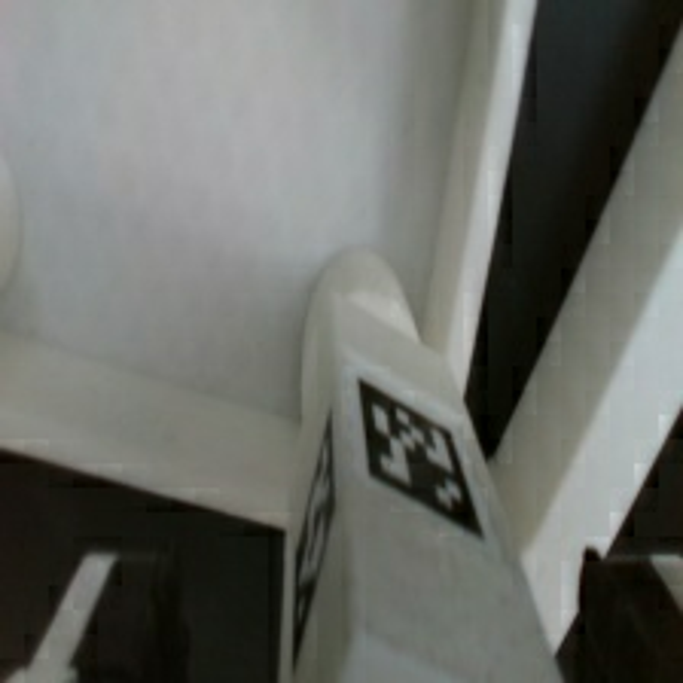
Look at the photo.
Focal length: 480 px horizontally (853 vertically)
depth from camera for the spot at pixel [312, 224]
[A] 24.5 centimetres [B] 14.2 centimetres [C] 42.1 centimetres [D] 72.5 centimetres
[B]
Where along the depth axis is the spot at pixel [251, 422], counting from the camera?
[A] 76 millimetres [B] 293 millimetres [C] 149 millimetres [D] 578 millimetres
[C]
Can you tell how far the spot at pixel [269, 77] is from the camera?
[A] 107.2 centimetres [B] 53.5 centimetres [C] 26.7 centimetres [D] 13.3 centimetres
[D]
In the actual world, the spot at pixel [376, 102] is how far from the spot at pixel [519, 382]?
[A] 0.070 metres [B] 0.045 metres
[A]
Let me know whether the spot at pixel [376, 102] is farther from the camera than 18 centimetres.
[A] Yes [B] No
[B]
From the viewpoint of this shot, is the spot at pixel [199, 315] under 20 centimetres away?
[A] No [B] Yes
[B]
